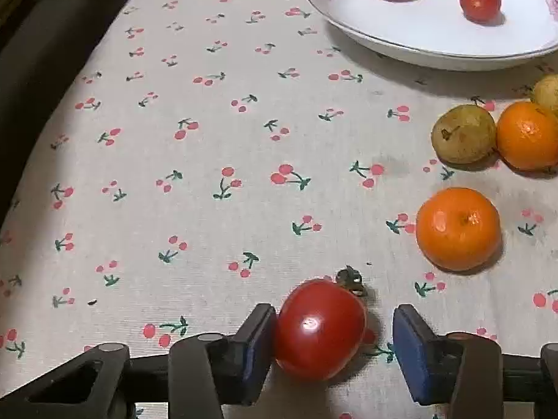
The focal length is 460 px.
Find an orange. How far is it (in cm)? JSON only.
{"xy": [459, 232], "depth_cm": 17.1}
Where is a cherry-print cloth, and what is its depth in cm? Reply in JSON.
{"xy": [228, 152], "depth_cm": 22.5}
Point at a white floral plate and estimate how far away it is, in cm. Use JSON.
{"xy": [422, 27], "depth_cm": 27.6}
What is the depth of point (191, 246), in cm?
19.4
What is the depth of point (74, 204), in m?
0.21
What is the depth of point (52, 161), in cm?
22.7
